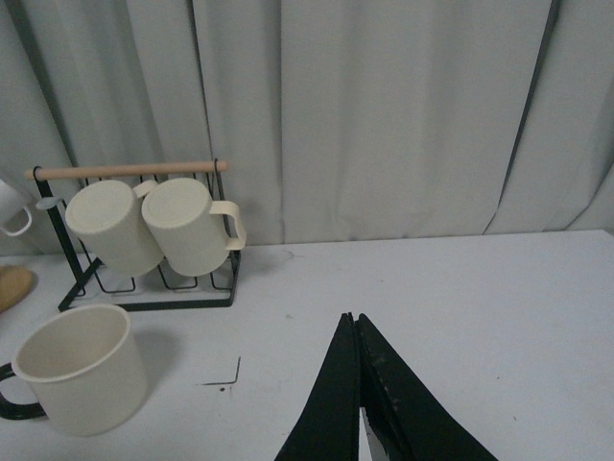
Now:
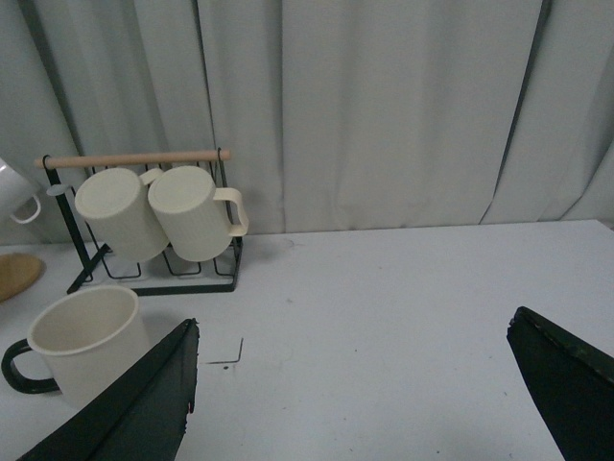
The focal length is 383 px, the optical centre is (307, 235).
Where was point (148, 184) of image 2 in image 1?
[142, 197]
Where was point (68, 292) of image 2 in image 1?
[59, 308]
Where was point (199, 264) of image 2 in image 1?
[195, 278]
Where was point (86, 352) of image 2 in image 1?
[74, 379]
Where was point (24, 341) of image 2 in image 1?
[8, 366]
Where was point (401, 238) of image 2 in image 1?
[403, 249]
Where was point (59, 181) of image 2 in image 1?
[51, 193]
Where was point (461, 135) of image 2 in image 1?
[466, 144]
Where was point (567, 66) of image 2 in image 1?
[575, 73]
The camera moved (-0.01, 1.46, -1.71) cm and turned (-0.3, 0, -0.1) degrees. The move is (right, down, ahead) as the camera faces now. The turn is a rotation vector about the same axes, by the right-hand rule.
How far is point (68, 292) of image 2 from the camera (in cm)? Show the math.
In image 1: (59, 308)
Lens distortion: small
With the camera's turn undone = (59, 308) rotated by (0.3, 0, 0.1) degrees = (59, 305)
Disparity in y = 305 − 292 = 13 px
Pixels from centre = 305 − 235 = 70 px
Depth = (focal length × move down − pixels from centre × move ahead) / disparity = (383 × 1.46 − 70 × (-1.71)) / 13 = (559.18 − (-119.7)) / 13 = 678.88 / 13 = 52.2 cm
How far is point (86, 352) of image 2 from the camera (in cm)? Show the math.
In image 1: (74, 379)
Lens distortion: small
With the camera's turn undone = (74, 379) rotated by (0.3, 0, 0.1) degrees = (74, 376)
Disparity in y = 376 − 352 = 24 px
Pixels from centre = 376 − 235 = 141 px
Depth = (focal length × move down − pixels from centre × move ahead) / disparity = (383 × 1.46 − 141 × (-1.71)) / 24 = (559.18 − (-241.11)) / 24 = 800.29 / 24 = 33.3 cm
